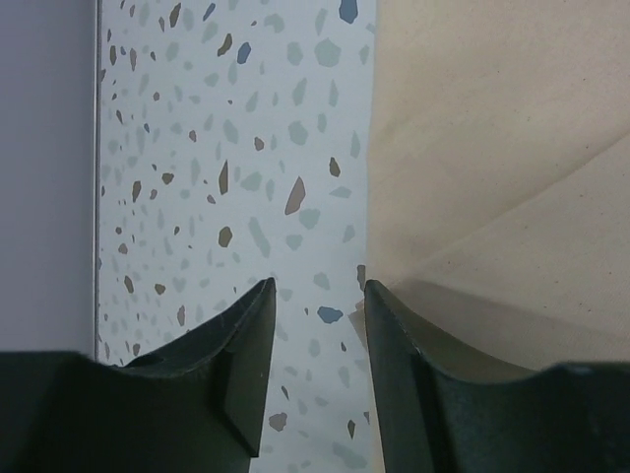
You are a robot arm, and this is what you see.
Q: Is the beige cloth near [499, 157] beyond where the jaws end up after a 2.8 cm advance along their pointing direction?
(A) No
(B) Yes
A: (B)
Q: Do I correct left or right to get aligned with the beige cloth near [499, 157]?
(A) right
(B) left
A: (A)
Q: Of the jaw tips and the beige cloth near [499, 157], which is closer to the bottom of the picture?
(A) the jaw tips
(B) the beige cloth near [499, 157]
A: (A)
